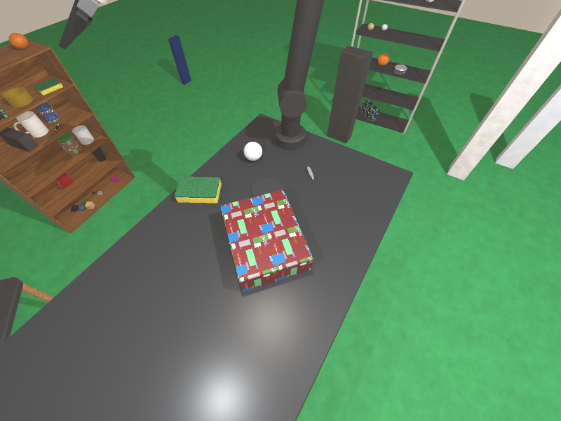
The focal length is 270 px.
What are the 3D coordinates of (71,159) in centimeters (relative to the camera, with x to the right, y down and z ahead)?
(-121.6, -29.5, 156.0)

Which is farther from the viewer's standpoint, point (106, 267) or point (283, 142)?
point (283, 142)

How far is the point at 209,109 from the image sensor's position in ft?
8.002

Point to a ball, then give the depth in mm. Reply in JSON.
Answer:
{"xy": [252, 151], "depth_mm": 794}

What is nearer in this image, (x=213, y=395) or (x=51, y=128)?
(x=213, y=395)

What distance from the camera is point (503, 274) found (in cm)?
151.3

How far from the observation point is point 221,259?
64.3 cm

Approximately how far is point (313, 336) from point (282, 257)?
0.168 metres

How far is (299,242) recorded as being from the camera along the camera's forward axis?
0.598m

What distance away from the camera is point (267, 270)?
56.0cm

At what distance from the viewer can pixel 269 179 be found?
2.583 feet

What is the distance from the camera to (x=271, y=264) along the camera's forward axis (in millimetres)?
568

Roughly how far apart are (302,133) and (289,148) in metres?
0.063

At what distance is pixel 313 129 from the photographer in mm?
2268

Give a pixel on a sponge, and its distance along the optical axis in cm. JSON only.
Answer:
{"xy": [198, 189], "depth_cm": 73.3}

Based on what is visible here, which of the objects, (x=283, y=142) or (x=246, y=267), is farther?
(x=283, y=142)

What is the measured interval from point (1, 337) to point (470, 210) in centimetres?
240.2

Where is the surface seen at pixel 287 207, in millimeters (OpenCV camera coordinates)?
(16, -8, 655)

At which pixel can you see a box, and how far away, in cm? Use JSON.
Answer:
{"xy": [265, 240], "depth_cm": 60.2}

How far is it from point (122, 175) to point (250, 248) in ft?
5.845
